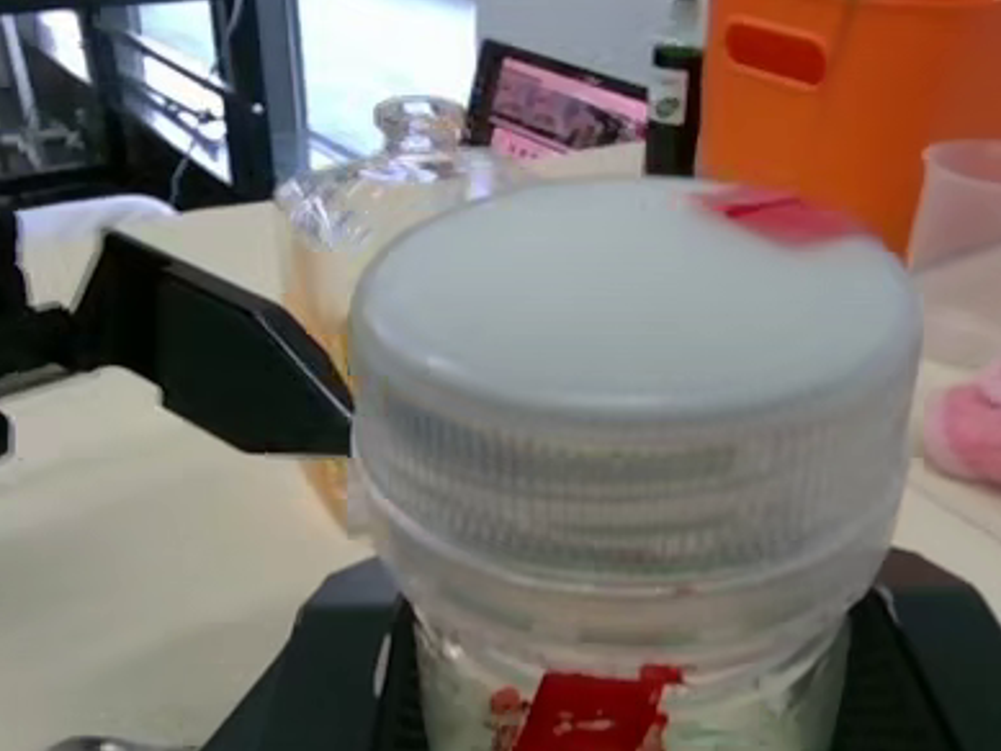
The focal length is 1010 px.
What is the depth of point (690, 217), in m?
0.075
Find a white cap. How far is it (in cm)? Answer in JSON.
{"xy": [634, 402], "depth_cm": 5.6}
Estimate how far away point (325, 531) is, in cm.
37.1
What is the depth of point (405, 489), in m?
0.066
